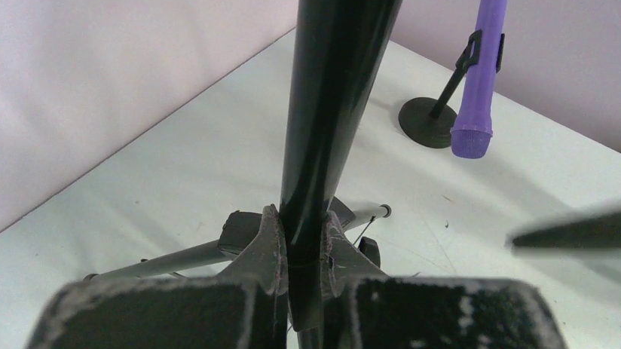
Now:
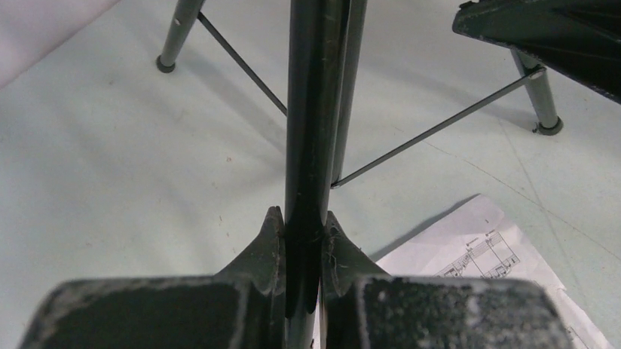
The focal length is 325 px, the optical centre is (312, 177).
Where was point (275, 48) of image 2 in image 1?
[271, 172]
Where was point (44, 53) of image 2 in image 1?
[83, 173]
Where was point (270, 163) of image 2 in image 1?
hidden
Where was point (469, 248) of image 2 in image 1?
hidden
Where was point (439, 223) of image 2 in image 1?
hidden
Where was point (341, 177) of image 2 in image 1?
hidden
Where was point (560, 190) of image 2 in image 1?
[468, 266]
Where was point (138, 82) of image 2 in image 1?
[166, 197]
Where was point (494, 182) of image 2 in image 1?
[429, 263]
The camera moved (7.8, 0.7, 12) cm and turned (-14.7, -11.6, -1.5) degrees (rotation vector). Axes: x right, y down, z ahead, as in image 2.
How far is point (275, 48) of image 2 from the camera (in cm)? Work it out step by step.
Match in image 1: (271, 172)
Lens distortion: small
Without the rotation = (271, 172) rotated by (14.7, 11.6, 1.5) degrees = (338, 86)
Parallax in x = 338 − 275 = 63 px
Pixels from centre = 338 − 312 = 26 px
Depth = (focal length × move right − pixels from centre × move ahead) / parallax = (325 × 7.8 − 26 × 12) / 63 = (2535 − 312) / 63 = 2223 / 63 = 35.3 cm
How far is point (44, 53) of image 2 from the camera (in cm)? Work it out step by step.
Match in image 1: (83, 173)
Lens distortion: small
Without the rotation = (83, 173) rotated by (14.7, 11.6, 1.5) degrees = (165, 88)
Parallax in x = 165 − 44 = 121 px
Pixels from centre = 165 − 312 = -147 px
Depth = (focal length × move right − pixels from centre × move ahead) / parallax = (325 × 7.8 − (-147) × 12) / 121 = (2535 − (-1764)) / 121 = 4299 / 121 = 35.5 cm
